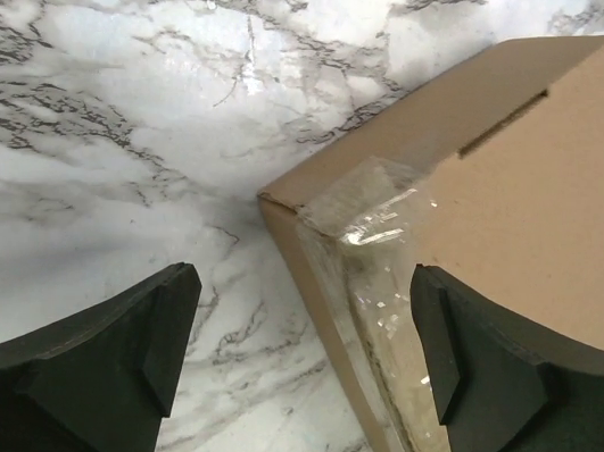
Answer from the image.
camera-to-surface at [480, 207] distance - 180 mm.
lens-to-surface at [237, 240] distance - 196 mm.
distance the surface at [355, 279] to the surface at [344, 191] - 32 mm.
